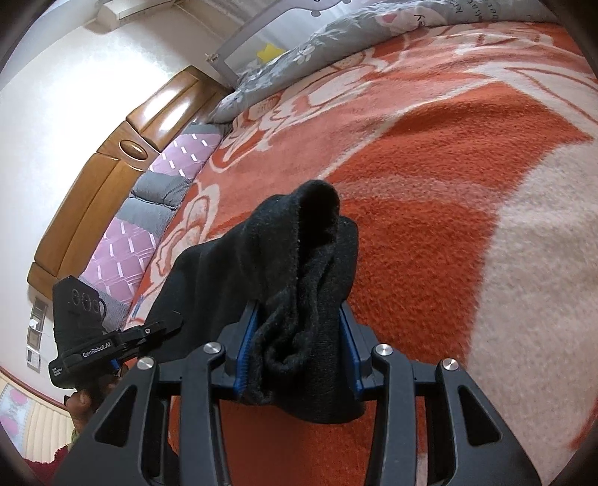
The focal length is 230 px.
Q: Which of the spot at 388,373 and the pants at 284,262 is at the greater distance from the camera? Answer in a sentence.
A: From the camera's viewpoint, the farther of the spot at 388,373 and the pants at 284,262 is the pants at 284,262.
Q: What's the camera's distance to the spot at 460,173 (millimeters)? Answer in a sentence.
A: The camera sees the spot at 460,173 at a depth of 176 millimeters.
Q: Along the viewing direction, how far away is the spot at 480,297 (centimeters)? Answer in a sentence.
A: The distance between the lens and the spot at 480,297 is 12.1 centimeters.
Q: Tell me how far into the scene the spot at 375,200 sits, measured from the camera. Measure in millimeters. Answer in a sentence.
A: From the lens, the spot at 375,200 is about 234 millimeters away.
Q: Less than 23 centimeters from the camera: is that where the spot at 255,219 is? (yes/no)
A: yes
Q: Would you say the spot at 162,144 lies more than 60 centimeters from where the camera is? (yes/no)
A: yes
